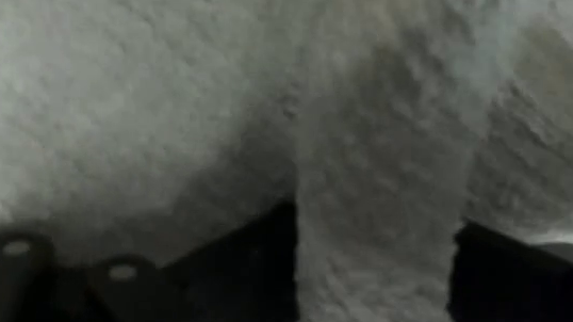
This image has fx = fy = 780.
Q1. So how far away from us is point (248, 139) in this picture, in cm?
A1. 13.9 centimetres from the camera.

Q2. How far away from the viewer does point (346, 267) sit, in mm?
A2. Looks like 141 millimetres.

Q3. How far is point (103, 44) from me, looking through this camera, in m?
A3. I'd say 0.124 metres.

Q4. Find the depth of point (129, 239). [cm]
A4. Close to 14.0 centimetres.

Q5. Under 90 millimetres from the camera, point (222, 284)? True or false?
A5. false

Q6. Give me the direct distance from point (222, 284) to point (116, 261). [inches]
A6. It's about 0.7 inches.

